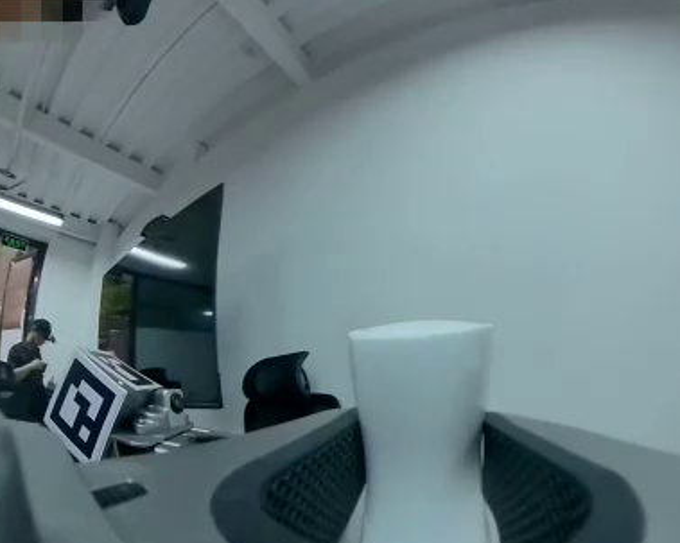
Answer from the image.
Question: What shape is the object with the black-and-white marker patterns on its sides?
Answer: A cube

Question: If I'm looking through this camera, how far away is the surface at 505,223? Reply in plain English.
Answer: The estimated depth of the surface at 505,223 from the camera is 71.5 cm.

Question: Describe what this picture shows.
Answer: A wide-angle view of a white-walled room shows a smooth white object between two dark textured gripper pads, with a black chair, a large dark screen or glass panel and a seated person in the background.

Question: The surface at 228,212 vs the surface at 404,174: how much deeper into the scene is the first? Reply in plain English.
Answer: The range offset of the surface at 228,212 beyond the surface at 404,174 is 61.5 cm.

Question: Which is nearer in depth, the surface at 650,106 or the point at 420,400? Reply in plain English.
Answer: Of the surface at 650,106 and the point at 420,400, the one in front from the camera's view is the point at 420,400.

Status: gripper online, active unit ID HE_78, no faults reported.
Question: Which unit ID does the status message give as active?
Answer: The active unit ID is HE_78.

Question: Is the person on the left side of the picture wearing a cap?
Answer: Yes, the person is wearing a dark cap.

